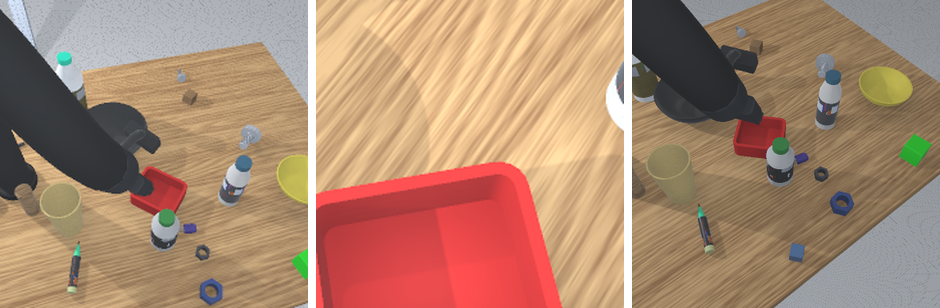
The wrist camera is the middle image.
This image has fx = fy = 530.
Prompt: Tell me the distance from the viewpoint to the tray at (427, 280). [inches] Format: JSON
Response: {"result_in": 9.6}

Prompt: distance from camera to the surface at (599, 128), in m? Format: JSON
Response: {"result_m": 0.291}

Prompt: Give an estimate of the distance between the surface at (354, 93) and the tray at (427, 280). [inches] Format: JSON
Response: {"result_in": 4.3}

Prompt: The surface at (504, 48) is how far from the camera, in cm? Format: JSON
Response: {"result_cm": 30.7}

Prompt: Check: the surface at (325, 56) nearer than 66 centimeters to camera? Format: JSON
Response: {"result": true}

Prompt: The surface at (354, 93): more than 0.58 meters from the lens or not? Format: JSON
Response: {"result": false}

